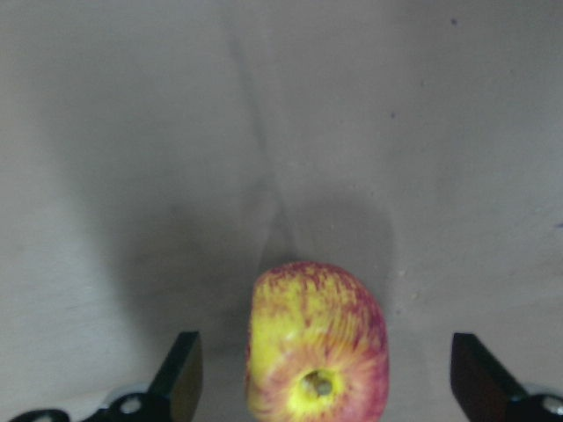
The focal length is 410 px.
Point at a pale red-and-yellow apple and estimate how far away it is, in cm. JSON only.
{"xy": [318, 355], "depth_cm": 16.7}
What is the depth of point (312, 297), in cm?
16.7
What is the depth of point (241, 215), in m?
0.221
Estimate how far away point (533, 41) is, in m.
0.203
